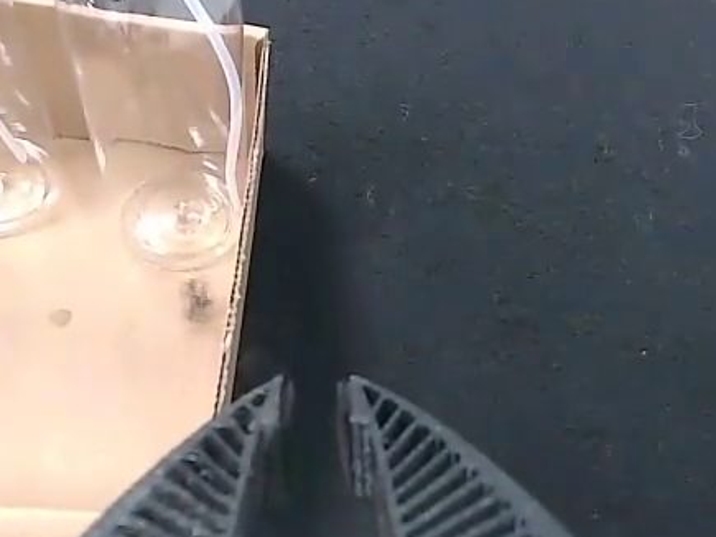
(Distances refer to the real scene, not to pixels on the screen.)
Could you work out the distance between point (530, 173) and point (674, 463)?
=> About 5.1 inches
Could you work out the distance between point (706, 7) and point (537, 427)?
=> About 10.4 inches
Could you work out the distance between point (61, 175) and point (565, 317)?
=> About 7.8 inches
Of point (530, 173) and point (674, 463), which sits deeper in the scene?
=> Point (530, 173)
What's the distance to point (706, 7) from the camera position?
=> About 15.4 inches
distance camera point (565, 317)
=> About 10.9 inches
